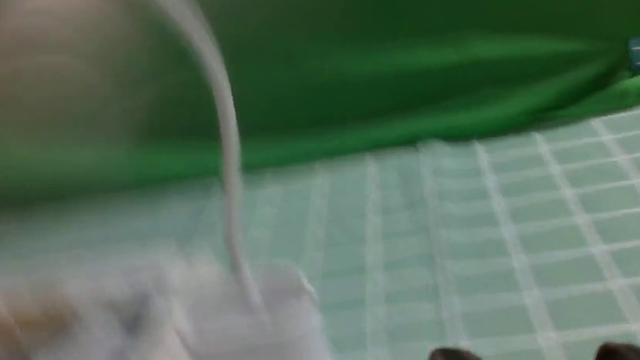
[request] Depth reading at the spot at x=259, y=341? Don't use digits.
[reply] thirty-three centimetres
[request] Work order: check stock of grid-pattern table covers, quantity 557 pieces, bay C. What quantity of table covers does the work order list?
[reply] The work order lists 557 pieces.
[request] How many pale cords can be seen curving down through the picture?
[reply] Just one.
[request] distance from camera to point x=136, y=216? Don't use digits.
[reply] sixty-eight centimetres
[request] how far away is point x=166, y=328 from the camera in this shot
Don't use digits.
[reply] forty-five centimetres
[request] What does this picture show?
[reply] It's a blurry view of a pale, light-green surface with a white grid pattern, with a white object and a cord at the lower left and green material behind.
[request] How far is point x=536, y=58 from me, looking through this camera? Don't use digits.
[reply] sixty-three centimetres
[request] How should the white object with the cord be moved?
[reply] Lift it gently by its body, without pulling the cord.
